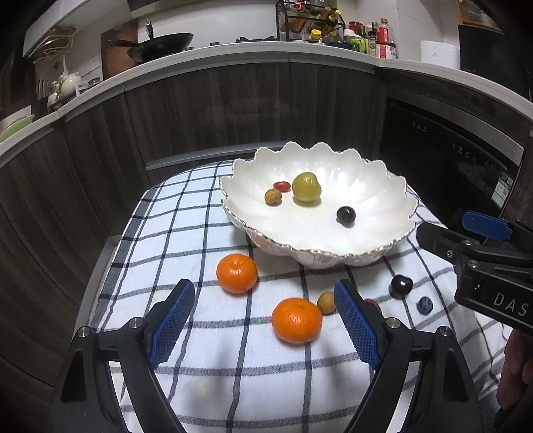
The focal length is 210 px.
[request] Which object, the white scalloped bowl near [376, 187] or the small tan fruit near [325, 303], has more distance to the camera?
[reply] The white scalloped bowl, it's more distant.
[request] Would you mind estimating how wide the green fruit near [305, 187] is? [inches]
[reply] Maybe 1.7 in.
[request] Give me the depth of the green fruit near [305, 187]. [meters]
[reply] The green fruit near [305, 187] sits about 0.302 m away.
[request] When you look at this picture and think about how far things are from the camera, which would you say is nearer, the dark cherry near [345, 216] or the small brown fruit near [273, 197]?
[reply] the dark cherry
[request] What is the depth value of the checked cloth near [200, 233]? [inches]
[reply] Approximately 11.5 in.
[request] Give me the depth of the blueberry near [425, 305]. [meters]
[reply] Somewhere near 0.164 m.
